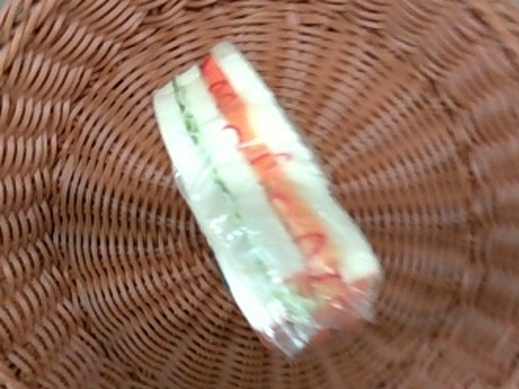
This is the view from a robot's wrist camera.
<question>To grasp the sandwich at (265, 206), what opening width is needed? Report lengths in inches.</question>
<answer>2.0 in</answer>
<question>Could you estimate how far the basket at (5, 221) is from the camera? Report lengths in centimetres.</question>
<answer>29.5 cm</answer>
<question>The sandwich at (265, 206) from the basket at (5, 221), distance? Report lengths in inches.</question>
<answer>6.0 in</answer>
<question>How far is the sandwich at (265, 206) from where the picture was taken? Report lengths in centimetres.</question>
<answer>21.4 cm</answer>
